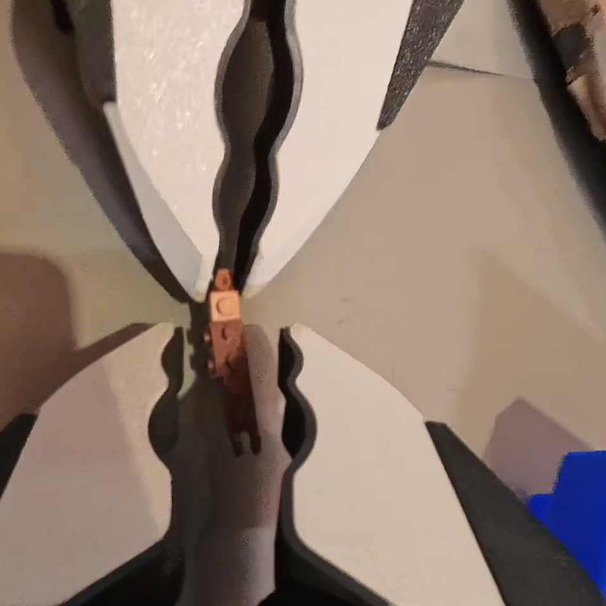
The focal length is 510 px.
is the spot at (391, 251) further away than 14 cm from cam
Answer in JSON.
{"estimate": true}
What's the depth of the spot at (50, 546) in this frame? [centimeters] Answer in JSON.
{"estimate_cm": 6.2}
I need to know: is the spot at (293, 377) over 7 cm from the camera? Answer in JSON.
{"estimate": true}
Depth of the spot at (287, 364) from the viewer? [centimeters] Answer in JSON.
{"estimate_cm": 12.0}
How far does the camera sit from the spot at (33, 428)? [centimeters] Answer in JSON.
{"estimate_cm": 8.3}
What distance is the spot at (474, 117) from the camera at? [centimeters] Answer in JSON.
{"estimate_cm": 23.5}
